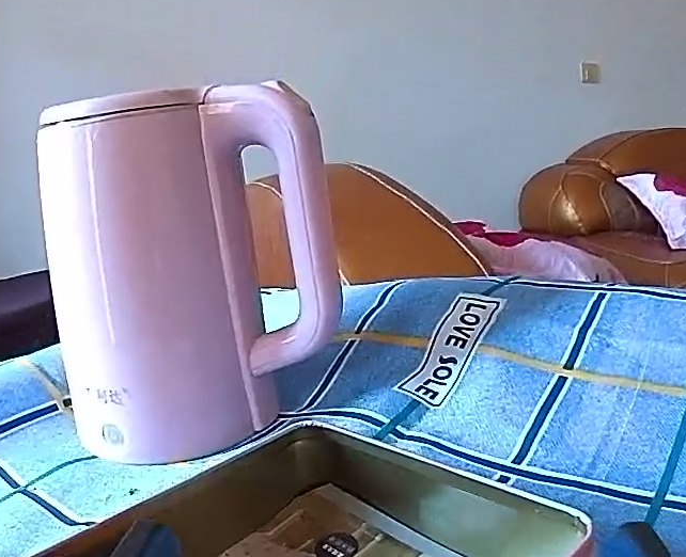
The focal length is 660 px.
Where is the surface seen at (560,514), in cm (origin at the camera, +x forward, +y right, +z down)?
(20.6, 7.4, 8.0)

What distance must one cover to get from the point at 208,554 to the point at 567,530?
15.4 cm

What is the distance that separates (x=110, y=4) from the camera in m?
2.045

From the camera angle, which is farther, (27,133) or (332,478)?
(27,133)

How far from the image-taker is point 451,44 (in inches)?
94.68

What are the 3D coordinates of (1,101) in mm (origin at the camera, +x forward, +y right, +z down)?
(2000, -1180, -636)

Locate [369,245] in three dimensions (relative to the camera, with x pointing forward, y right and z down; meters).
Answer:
(1.172, 0.046, -0.058)

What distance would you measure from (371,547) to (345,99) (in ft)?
7.257

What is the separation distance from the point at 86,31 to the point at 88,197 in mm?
2019

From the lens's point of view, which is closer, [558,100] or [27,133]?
[27,133]

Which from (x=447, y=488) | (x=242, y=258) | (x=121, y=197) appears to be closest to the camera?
(x=447, y=488)

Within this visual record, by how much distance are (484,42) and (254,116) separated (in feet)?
7.656

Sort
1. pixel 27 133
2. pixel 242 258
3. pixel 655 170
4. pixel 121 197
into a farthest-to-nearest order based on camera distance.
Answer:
pixel 655 170, pixel 27 133, pixel 242 258, pixel 121 197

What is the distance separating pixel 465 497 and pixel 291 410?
7.94 inches

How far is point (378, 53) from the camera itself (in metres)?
2.340

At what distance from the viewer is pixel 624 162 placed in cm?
239.3

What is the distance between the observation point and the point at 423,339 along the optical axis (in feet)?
1.408

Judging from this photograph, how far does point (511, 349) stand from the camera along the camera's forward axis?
39.2cm

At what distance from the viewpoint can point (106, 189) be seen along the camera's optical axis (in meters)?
0.349

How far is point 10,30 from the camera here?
195.8 cm

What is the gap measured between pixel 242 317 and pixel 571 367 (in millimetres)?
197

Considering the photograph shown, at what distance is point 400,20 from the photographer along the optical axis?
2338 mm

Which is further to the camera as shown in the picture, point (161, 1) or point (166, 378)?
point (161, 1)
